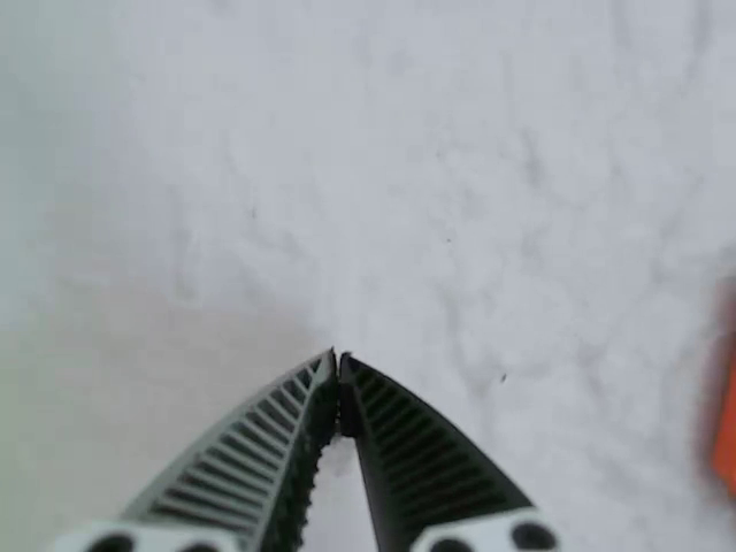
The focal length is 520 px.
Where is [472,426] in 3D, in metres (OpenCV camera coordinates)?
(0.028, 0.040, 0.140)

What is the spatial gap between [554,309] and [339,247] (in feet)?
0.193

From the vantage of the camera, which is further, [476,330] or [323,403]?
[476,330]

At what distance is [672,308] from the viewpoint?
0.132m

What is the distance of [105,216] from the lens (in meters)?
0.146

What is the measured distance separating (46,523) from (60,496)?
0.011 m

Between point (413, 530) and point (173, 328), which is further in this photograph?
point (173, 328)

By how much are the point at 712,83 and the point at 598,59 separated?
28mm

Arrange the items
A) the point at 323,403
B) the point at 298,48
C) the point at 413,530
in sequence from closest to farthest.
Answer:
the point at 413,530, the point at 323,403, the point at 298,48

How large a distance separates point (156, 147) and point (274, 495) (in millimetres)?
101

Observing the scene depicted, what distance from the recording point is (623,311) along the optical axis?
134 mm

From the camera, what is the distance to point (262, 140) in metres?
0.139

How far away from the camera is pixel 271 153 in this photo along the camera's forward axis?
5.49 inches

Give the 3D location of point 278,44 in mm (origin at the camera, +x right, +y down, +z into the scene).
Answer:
(-23, -61, 137)

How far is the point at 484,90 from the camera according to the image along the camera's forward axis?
0.433 ft

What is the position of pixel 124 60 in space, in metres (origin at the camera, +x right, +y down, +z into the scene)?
(-0.066, -0.059, 0.142)

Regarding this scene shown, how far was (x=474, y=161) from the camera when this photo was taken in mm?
134

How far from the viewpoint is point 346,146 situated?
13.7cm

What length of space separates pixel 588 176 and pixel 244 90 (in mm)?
92

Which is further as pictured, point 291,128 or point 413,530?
point 291,128

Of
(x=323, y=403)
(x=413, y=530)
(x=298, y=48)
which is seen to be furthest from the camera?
(x=298, y=48)

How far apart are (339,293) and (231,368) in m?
0.038

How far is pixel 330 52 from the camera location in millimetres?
135
